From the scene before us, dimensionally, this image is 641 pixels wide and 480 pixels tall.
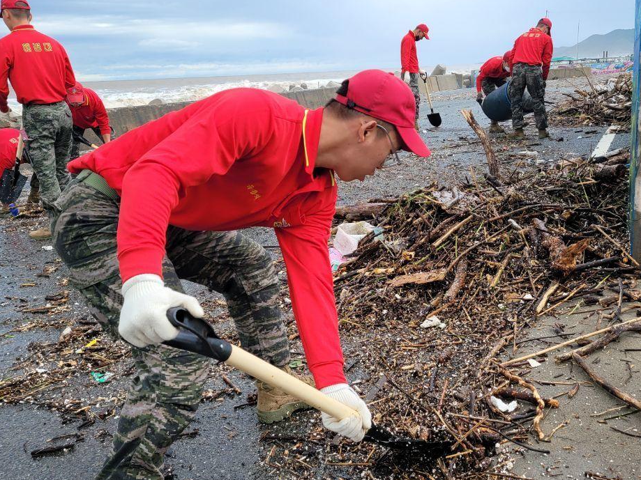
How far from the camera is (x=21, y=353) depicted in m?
4.44

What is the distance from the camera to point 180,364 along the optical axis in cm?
220

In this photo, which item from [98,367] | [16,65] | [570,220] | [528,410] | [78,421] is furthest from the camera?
[16,65]

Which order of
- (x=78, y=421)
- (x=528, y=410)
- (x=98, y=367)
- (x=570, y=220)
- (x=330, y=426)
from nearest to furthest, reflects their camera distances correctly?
(x=330, y=426), (x=528, y=410), (x=78, y=421), (x=98, y=367), (x=570, y=220)

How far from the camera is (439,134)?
524 inches

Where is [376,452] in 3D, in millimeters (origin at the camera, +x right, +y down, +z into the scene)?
(275, 1032, 2739)

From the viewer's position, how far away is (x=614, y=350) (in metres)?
3.12

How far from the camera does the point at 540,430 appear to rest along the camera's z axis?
2618 millimetres

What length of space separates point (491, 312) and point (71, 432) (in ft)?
8.97

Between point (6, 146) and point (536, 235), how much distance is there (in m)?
7.42

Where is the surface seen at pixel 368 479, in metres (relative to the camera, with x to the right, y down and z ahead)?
(0.22, 1.10, 2.59)

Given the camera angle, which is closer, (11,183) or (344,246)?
(344,246)

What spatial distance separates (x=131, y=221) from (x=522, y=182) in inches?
219

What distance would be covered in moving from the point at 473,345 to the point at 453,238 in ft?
4.68

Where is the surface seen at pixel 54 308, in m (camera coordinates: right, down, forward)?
(-2.35, 0.62, 5.30)

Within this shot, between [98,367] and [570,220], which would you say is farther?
[570,220]

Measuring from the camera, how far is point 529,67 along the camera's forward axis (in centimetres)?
1099

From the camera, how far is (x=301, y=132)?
2304mm

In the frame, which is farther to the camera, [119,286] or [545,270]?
[545,270]

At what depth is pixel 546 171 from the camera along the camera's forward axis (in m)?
6.88

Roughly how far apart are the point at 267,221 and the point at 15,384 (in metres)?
2.46

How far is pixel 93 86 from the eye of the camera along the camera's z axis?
7865cm

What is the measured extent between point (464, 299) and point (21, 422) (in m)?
2.96
